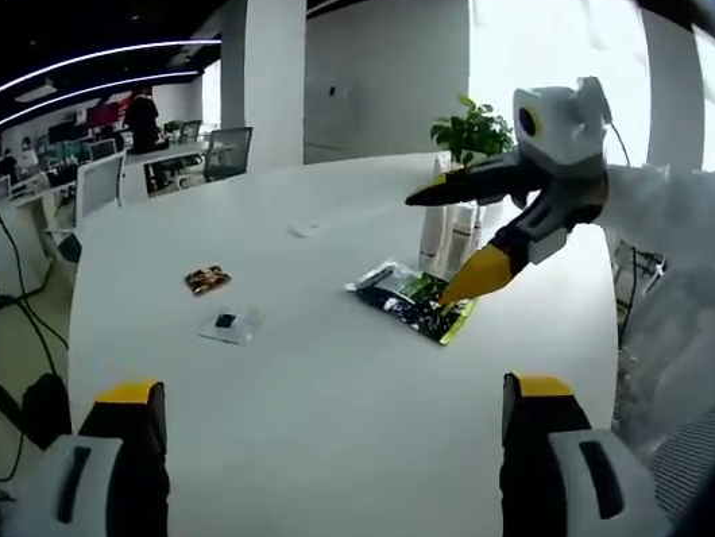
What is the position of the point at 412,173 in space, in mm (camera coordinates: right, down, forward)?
(227, -384, 1106)

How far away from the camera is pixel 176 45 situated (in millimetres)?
3116

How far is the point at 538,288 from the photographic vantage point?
16.34 inches

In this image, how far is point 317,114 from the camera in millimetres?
3391

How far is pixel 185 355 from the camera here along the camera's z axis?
10.35 inches

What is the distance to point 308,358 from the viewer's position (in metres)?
0.285

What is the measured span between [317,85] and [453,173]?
383.0 cm

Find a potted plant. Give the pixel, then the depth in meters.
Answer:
(474, 131), 0.978 meters

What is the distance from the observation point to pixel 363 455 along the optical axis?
197 mm

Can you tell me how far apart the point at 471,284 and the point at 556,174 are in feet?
0.353

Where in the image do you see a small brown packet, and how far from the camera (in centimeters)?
[208, 279], 38.7 centimeters

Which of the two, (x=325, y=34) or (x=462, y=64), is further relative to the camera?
(x=325, y=34)

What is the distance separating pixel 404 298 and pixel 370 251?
0.472 ft

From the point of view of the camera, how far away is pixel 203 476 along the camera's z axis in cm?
15.6

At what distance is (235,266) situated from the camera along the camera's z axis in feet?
1.408

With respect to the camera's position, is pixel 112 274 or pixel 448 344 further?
pixel 112 274

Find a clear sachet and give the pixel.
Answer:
[230, 325]

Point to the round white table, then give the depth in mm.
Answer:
[331, 386], 257 mm

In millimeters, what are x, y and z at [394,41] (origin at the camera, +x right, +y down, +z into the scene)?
(460, -2434, 2351)

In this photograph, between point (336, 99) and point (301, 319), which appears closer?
point (301, 319)

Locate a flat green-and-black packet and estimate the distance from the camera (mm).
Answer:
[413, 301], 373 mm

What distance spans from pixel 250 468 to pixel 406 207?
2.176 feet
